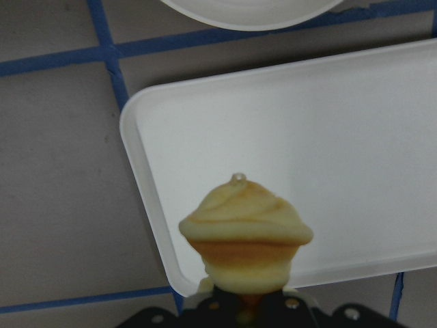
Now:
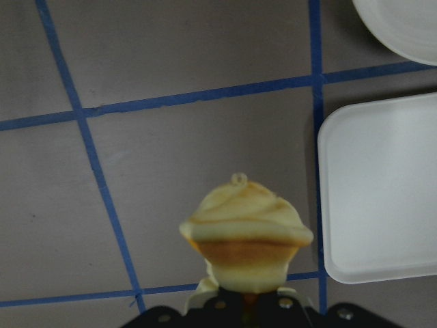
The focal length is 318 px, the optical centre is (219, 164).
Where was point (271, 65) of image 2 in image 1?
[43, 34]
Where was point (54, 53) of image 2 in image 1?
out of view
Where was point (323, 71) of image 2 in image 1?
[114, 41]
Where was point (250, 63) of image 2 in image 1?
[15, 31]
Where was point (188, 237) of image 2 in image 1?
moved
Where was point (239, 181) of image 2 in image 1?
moved
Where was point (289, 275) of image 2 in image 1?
[137, 290]
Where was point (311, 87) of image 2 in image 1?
[103, 63]
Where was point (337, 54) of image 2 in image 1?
[126, 17]
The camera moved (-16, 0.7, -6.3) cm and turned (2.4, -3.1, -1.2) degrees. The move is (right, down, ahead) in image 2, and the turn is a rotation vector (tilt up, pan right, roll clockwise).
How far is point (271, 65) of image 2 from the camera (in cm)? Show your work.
In image 1: (43, 34)
Lens distortion: small
With the camera's turn undone = (43, 34) rotated by (-2.4, 3.1, 1.2) degrees = (70, 49)
Parallax in x = 70 − 271 = -201 px
Pixels from centre = 70 − 219 = -149 px
Depth = (focal length × move right − pixels from centre × move ahead) ÷ parallax = (318 × (-16) − (-149) × (-6.3)) ÷ (-201) = (-5088 − 938.7) ÷ (-201) = -6026.7 ÷ (-201) = 30.0 cm
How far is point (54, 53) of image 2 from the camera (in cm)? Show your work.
In image 1: out of view, so can't triangulate
Depth ≈ 29.8 cm
